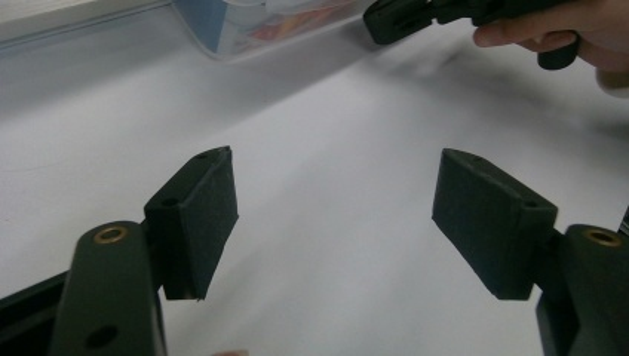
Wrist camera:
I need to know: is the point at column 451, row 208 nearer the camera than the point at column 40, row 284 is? no
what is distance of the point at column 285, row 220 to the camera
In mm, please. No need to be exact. 161 mm
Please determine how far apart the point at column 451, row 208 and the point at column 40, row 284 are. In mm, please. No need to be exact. 104 mm
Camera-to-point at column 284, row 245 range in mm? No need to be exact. 154 mm
